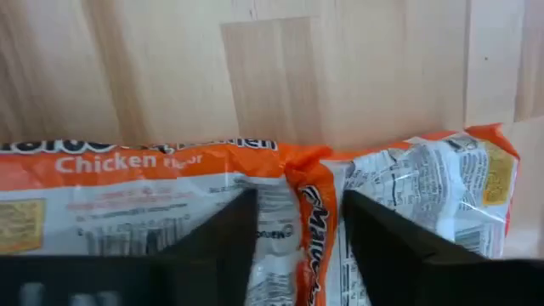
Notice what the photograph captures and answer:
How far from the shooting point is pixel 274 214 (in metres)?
0.092

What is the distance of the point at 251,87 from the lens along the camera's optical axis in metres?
0.095

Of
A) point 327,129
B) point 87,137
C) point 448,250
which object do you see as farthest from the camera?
point 327,129

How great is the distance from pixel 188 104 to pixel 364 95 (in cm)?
6.7

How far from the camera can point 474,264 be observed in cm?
4.5

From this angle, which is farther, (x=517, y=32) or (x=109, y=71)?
(x=517, y=32)

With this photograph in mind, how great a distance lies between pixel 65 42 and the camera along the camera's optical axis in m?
0.076

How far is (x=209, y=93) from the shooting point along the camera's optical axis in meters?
0.091

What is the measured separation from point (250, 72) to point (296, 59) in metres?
0.017

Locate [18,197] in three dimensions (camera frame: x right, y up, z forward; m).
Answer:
(-0.065, -0.011, 0.069)

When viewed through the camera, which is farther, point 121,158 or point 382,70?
point 382,70

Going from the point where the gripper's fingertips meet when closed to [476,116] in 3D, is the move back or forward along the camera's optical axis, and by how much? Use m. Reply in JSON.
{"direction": "forward", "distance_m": 0.023}

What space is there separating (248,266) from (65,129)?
2.70 inches

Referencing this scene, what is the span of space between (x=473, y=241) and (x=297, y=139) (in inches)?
3.46

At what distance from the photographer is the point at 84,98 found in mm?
80

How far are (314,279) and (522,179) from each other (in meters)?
0.140

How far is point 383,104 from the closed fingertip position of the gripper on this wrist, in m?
0.052

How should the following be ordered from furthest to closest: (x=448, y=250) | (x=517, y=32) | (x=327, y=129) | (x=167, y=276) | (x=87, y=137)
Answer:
1. (x=517, y=32)
2. (x=327, y=129)
3. (x=87, y=137)
4. (x=448, y=250)
5. (x=167, y=276)

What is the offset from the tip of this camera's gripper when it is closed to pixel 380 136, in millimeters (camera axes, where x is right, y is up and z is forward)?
(34, 27, 7)

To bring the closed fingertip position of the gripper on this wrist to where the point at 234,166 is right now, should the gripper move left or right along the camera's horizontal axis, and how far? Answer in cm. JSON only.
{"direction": "left", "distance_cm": 2.3}

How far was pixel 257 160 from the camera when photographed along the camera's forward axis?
0.087 metres

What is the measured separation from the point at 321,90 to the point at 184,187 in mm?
60

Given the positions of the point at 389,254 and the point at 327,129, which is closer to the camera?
the point at 389,254

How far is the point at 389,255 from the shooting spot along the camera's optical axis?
0.233 ft

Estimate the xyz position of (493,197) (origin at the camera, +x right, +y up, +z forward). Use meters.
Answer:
(0.089, -0.017, 0.112)

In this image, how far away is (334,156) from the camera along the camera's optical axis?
0.315 ft

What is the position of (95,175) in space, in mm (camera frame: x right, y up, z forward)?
(-49, -5, 74)
